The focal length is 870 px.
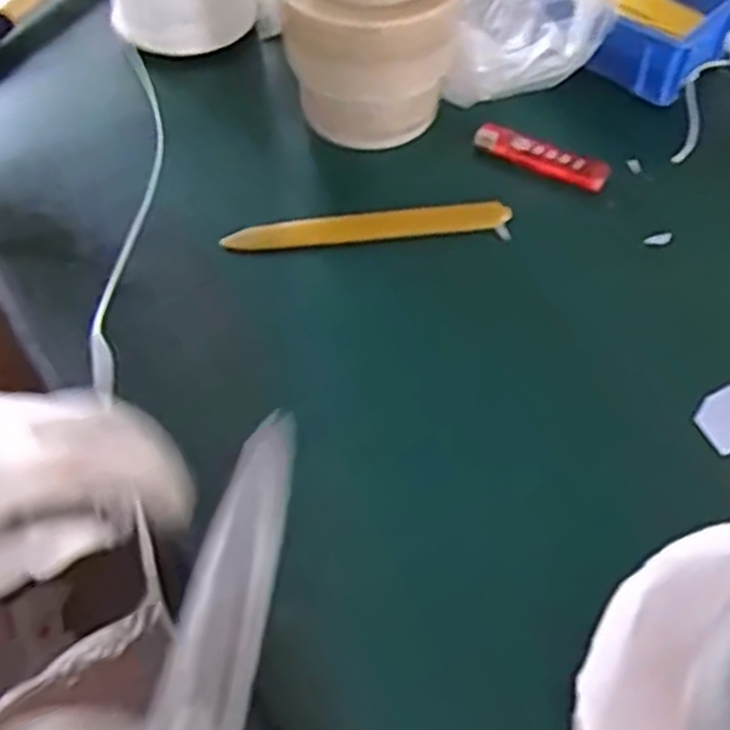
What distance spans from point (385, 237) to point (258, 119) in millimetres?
138

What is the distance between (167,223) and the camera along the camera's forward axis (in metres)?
0.498

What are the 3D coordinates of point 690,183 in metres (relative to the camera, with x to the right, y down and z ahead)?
(0.204, -0.114, 0.531)

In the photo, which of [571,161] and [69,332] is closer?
[69,332]

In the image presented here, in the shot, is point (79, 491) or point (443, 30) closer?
point (79, 491)

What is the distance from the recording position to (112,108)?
2.090 feet

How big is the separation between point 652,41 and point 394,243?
0.754 ft

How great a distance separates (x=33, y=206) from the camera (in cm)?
52.2

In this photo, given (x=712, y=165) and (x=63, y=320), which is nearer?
(x=63, y=320)

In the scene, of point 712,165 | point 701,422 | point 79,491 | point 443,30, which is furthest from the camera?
point 712,165

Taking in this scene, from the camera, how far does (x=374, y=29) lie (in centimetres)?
45.5

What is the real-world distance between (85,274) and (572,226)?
11.23 inches

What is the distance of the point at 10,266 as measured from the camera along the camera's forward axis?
48.6 cm

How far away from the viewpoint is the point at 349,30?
0.460 meters

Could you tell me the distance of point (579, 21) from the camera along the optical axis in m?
0.514

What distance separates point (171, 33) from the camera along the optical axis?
57.2 cm

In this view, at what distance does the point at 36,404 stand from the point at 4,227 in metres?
0.209

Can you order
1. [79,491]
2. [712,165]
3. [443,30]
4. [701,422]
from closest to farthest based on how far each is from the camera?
[79,491]
[701,422]
[443,30]
[712,165]

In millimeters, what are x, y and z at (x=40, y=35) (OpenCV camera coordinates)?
(-250, -253, 632)

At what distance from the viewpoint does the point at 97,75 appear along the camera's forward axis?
63.2 cm

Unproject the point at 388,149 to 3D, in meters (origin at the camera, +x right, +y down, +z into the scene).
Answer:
(0.016, -0.144, 0.560)

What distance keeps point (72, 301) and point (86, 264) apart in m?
0.024

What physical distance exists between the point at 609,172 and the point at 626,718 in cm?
31.4
